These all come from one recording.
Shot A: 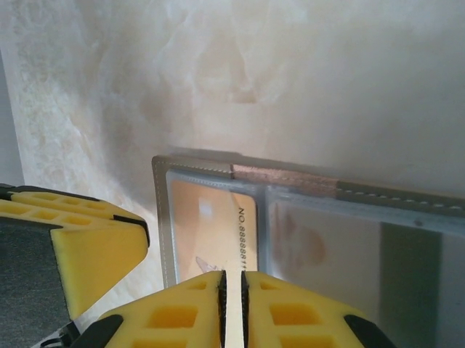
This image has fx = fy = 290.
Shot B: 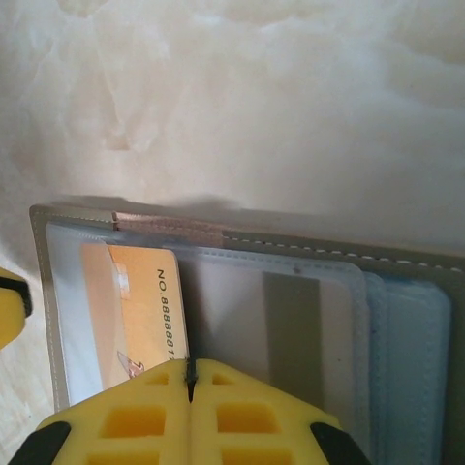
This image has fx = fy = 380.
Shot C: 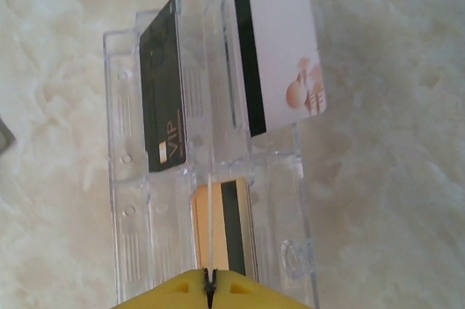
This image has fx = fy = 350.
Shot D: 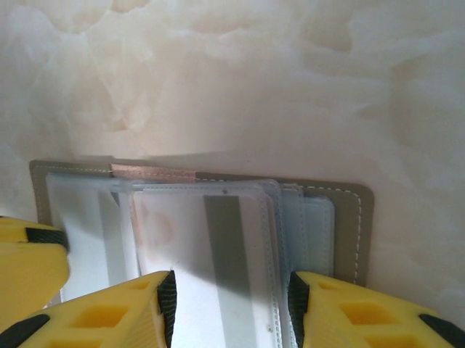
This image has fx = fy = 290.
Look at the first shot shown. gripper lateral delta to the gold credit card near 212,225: left by 10 mm
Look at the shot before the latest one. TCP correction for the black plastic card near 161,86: left by 28 mm, up by 24 mm
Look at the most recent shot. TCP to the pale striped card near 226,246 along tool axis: 7 mm
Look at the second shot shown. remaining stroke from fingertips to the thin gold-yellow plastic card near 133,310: 20 mm
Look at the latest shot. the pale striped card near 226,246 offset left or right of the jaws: left by 3 mm
